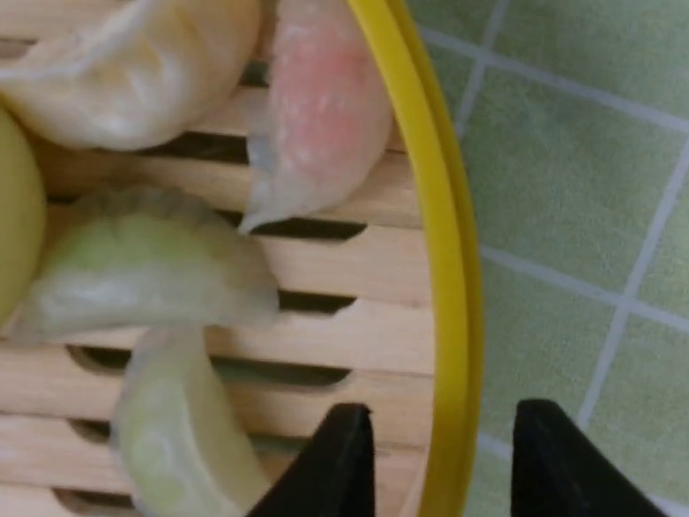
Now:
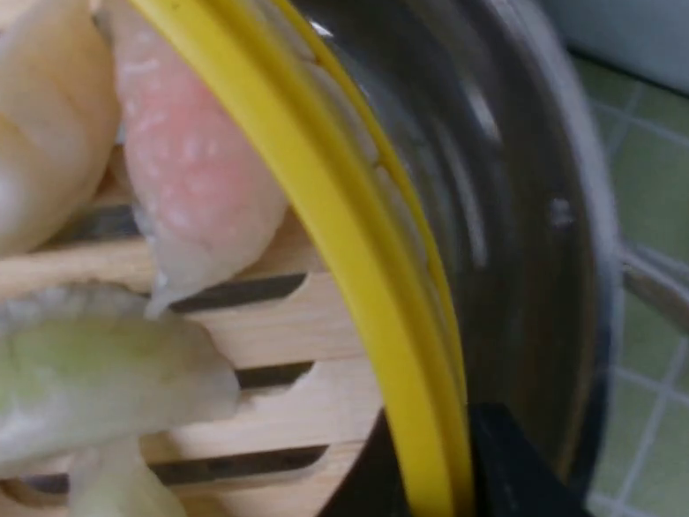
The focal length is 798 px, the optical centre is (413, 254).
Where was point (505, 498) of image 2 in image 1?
on the gripper
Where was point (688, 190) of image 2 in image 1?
out of view
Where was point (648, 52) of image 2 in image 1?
out of view
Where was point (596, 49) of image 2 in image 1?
out of view
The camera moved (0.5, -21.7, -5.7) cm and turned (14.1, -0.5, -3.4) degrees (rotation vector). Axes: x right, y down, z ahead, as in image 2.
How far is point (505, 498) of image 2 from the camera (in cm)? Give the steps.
In image 1: it moves with the camera, so can't triangulate
Depth ≈ 8.7 cm
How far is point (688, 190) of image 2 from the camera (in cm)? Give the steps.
In image 1: out of view, so can't triangulate
Depth ≈ 26.5 cm
